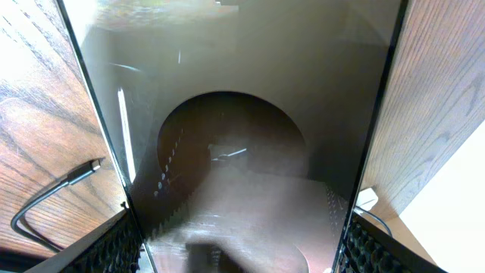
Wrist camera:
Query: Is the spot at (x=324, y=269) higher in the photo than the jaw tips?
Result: no
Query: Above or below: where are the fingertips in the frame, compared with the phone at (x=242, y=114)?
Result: below
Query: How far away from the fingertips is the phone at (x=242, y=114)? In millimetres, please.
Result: 44
